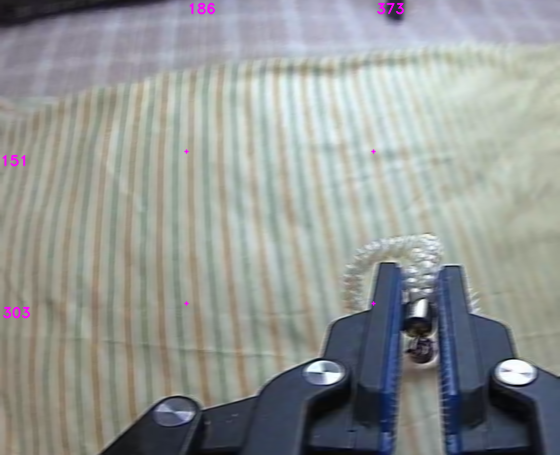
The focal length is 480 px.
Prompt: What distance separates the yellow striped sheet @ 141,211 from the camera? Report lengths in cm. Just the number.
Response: 26.3

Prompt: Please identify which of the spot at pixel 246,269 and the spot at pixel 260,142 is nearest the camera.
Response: spot at pixel 246,269

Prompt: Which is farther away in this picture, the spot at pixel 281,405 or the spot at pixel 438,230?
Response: spot at pixel 438,230

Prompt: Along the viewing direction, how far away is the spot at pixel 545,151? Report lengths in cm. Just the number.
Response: 29.4

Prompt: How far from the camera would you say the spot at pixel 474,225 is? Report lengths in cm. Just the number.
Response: 26.5

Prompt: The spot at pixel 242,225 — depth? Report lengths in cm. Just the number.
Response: 26.3

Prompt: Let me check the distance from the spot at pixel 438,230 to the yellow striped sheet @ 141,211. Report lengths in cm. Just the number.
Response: 16.8

